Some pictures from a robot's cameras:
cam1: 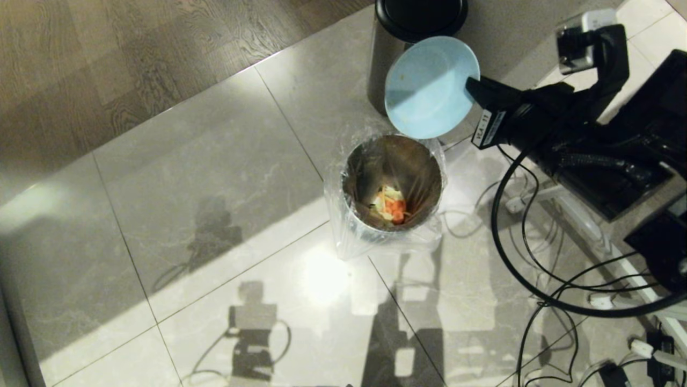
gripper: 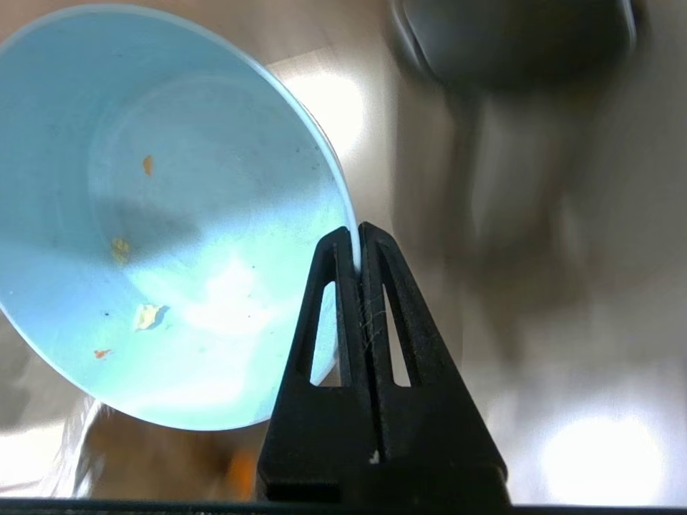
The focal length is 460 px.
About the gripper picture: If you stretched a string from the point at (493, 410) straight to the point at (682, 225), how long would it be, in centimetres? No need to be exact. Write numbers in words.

Twenty-eight centimetres

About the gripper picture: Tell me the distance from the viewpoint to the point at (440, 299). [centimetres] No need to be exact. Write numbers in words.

Sixty-two centimetres

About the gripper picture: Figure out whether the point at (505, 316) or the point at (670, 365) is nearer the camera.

The point at (670, 365)

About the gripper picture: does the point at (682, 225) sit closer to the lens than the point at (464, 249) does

Yes

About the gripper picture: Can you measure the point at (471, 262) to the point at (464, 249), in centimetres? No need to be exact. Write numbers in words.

Three centimetres

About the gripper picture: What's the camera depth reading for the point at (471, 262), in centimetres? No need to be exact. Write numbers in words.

Fifty-six centimetres

